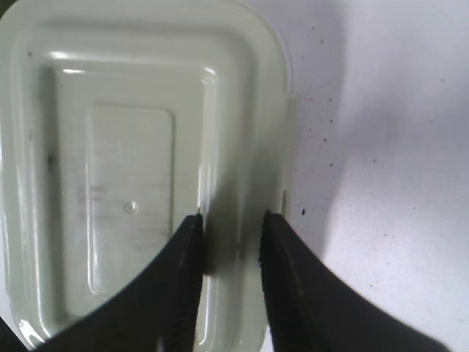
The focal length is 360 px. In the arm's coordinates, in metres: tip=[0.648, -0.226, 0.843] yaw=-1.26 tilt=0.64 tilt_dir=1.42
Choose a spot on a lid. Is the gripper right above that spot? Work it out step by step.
Lid: pixel (125, 177)
Spot straight below the gripper: (232, 238)
Error right in the picture ≈ -0.037 m
Error up in the picture ≈ 0.019 m
Picture right, in the arm's axes = (cos(yaw), sin(yaw)) = (cos(-1.26), sin(-1.26)) = (0.306, -0.952)
Picture up, in the arm's axes = (-sin(yaw), cos(yaw)) = (0.952, 0.306)
Move = error right * picture right + error up * picture up = -0.037 * (0.306, -0.952) + 0.019 * (0.952, 0.306) = (0.007, 0.041) m
Goal = tip + move = (0.648, -0.226) + (0.007, 0.041) = (0.655, -0.185) m
Length of the move = sqrt(0.007^2 + 0.041^2) = 0.042 m
Lined up (within 0.02 m)? 0.042 >= 0.02, so no
